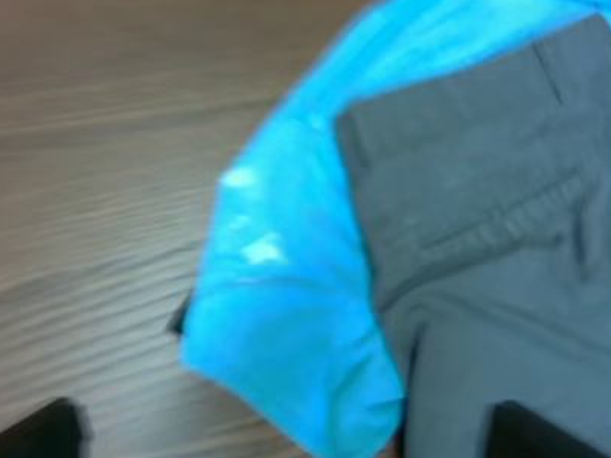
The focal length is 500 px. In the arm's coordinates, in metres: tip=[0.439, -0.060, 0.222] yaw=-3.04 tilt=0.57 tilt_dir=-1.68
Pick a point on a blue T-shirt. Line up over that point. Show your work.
Blue T-shirt: pixel (282, 335)
Where the gripper would land: (239, 342)
Offset right in the image ≈ 0.027 m
Offset up in the image ≈ 0.004 m
Image right, in the arm's axes = (cos(yaw), sin(yaw)) = (cos(-3.04), sin(-3.04)) = (-0.995, -0.101)
Image up, in the arm's axes = (-sin(yaw), cos(yaw)) = (0.101, -0.995)
Move = offset right · image right + offset up · image up = 0.027 · (-0.995, -0.101) + 0.004 · (0.101, -0.995) = (-0.026, -0.007) m
Goal = tip + move = (0.439, -0.060) + (-0.026, -0.007) = (0.413, -0.067) m
Length of the move = √((-0.026)² + (-0.007)²) = 0.027 m
Lined up before the move (within 0.02 m)? 0.027 ≥ 0.02, so no
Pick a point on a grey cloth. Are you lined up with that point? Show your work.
Grey cloth: pixel (570, 245)
Where the gripper would land: (239, 342)
Offset right in the image ≈ 0.209 m
Offset up in the image ≈ 0.061 m
Image right, in the arm's axes = (cos(yaw), sin(yaw)) = (cos(-3.04), sin(-3.04)) = (-0.995, -0.101)
Image up, in the arm's axes = (-sin(yaw), cos(yaw)) = (0.101, -0.995)
Move = offset right · image right + offset up · image up = 0.209 · (-0.995, -0.101) + 0.061 · (0.101, -0.995) = (-0.202, -0.082) m
Goal = tip + move = (0.439, -0.060) + (-0.202, -0.082) = (0.237, -0.142) m
Length of the move = √((-0.202)² + (-0.082)²) = 0.218 m
Lined up (within 0.02 m)? 0.218 ≥ 0.02, so no
